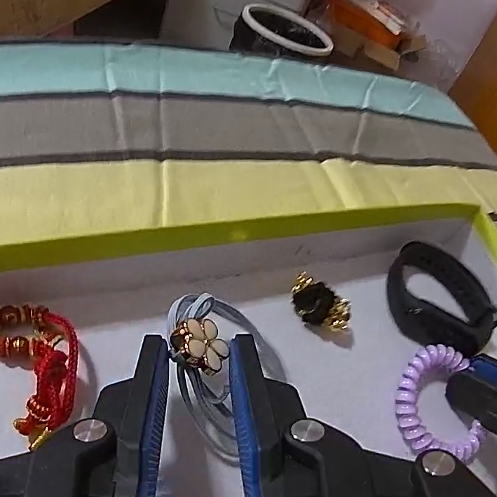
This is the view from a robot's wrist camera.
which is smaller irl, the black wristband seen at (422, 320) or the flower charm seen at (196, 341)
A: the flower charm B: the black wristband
A
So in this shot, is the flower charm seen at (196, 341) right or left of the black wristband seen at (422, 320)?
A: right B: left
B
